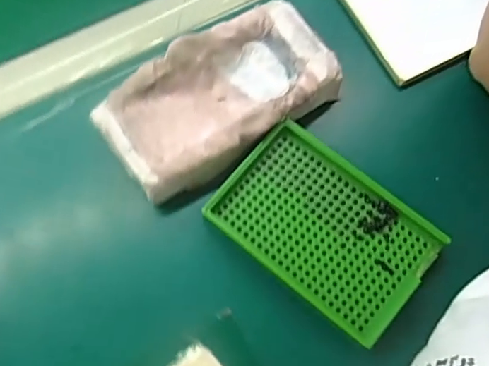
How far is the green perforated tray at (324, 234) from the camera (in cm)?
33.7
